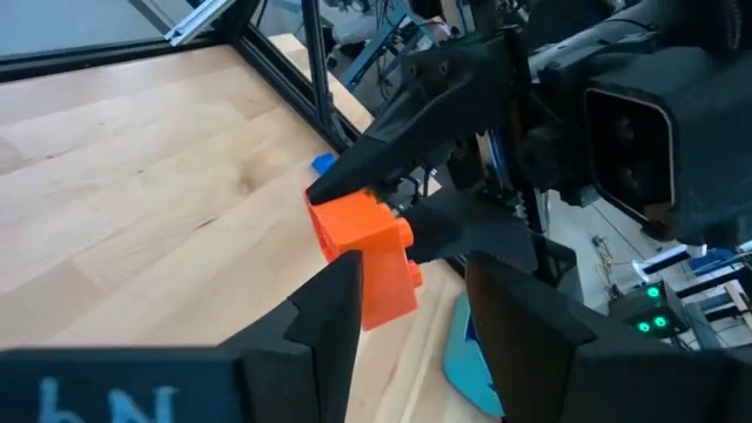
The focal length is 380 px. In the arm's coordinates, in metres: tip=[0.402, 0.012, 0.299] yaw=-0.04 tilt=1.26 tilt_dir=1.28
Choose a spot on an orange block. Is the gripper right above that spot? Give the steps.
Orange block: pixel (356, 223)
Going straight down, the gripper lands at: (375, 298)
Offset right in the image ≈ -0.013 m
Offset up in the image ≈ 0.020 m
Image right, in the arm's axes = (cos(yaw), sin(yaw)) = (cos(-0.04), sin(-0.04)) = (0.999, -0.040)
Image up, in the arm's axes = (-sin(yaw), cos(yaw)) = (0.040, 0.999)
Move = offset right * image right + offset up * image up = -0.013 * (0.999, -0.040) + 0.020 * (0.040, 0.999) = (-0.012, 0.021) m
Goal = tip + move = (0.402, 0.012) + (-0.012, 0.021) = (0.390, 0.033) m
Length of the move = sqrt((-0.012)^2 + 0.021^2) = 0.024 m
Lined up (within 0.02 m)? 0.024 >= 0.02, so no
